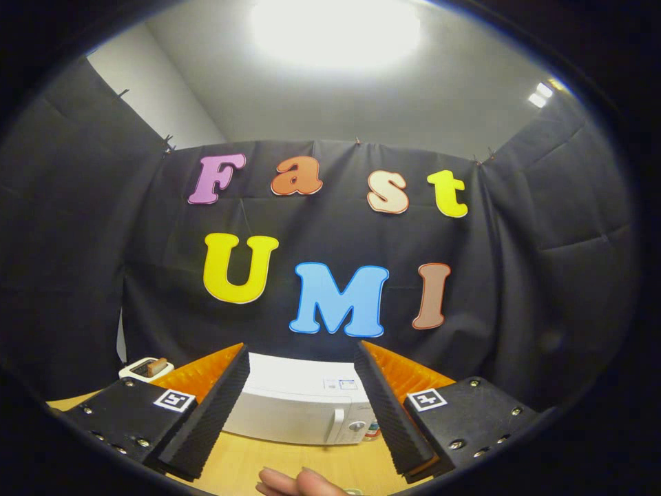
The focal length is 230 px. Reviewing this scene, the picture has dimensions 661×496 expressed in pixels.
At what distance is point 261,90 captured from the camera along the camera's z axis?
1.48 metres

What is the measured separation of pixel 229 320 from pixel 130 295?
0.53m

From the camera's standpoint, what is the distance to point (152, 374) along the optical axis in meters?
0.37

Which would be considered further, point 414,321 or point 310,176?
point 310,176

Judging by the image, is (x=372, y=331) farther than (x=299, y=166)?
No

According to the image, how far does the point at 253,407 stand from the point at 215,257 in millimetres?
630

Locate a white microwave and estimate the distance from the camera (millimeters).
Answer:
[299,407], 359 millimeters

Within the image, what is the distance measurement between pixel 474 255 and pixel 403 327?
17.65 inches

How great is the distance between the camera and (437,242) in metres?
0.83

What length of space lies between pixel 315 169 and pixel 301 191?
0.14m

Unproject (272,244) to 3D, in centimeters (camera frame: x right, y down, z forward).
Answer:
(-21.3, -1.4, 80.9)

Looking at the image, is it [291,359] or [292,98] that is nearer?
[291,359]

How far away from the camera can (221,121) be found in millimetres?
1816

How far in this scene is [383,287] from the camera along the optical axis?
30.29 inches

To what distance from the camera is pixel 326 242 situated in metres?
0.81

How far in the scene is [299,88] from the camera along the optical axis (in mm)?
1492

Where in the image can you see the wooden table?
(284,461)

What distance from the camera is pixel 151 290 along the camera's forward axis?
2.345 feet

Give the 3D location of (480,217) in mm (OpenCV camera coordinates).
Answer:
(690, -165, 854)
